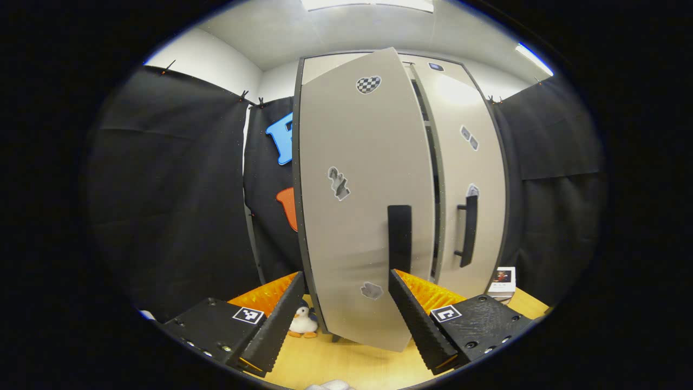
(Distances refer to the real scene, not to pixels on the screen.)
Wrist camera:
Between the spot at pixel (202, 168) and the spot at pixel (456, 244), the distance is 42.2 in.
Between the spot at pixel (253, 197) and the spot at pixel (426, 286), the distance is 45.7 in.
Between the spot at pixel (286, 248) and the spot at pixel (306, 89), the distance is 40.2 in.
